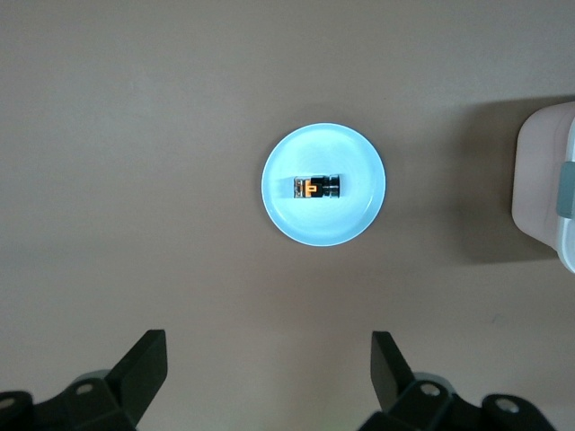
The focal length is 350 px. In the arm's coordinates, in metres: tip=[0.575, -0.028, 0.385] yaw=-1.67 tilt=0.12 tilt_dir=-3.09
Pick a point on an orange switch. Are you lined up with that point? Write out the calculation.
Orange switch: pixel (317, 187)
Going straight down, the gripper lands at: (279, 208)
Error right in the picture ≈ 0.057 m
Error up in the picture ≈ 0.035 m
Picture right, in the arm's axes = (cos(yaw), sin(yaw)) = (cos(-1.67), sin(-1.67)) = (-0.099, -0.995)
Picture up, in the arm's axes = (-sin(yaw), cos(yaw)) = (0.995, -0.099)
Move = error right · picture right + error up · picture up = 0.057 · (-0.099, -0.995) + 0.035 · (0.995, -0.099) = (0.029, -0.060) m
New position = tip + move = (0.575, -0.028) + (0.029, -0.060) = (0.604, -0.088) m
Distance to move = √(0.029² + (-0.060)²) = 0.067 m
Lined up (within 0.02 m)? 0.067 ≥ 0.02, so no
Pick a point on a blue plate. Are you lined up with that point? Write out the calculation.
Blue plate: pixel (287, 215)
Going straight down, the gripper lands at: (279, 208)
Error right in the picture ≈ 0.013 m
Error up in the picture ≈ -0.013 m
Picture right, in the arm's axes = (cos(yaw), sin(yaw)) = (cos(-1.67), sin(-1.67)) = (-0.099, -0.995)
Picture up, in the arm's axes = (-sin(yaw), cos(yaw)) = (0.995, -0.099)
Move = error right · picture right + error up · picture up = 0.013 · (-0.099, -0.995) + (-0.013) · (0.995, -0.099) = (-0.014, -0.012) m
New position = tip + move = (0.575, -0.028) + (-0.014, -0.012) = (0.561, -0.040) m
Distance to move = √((-0.014)² + (-0.012)²) = 0.018 m
Lined up (within 0.02 m)? 0.018 < 0.02, so yes
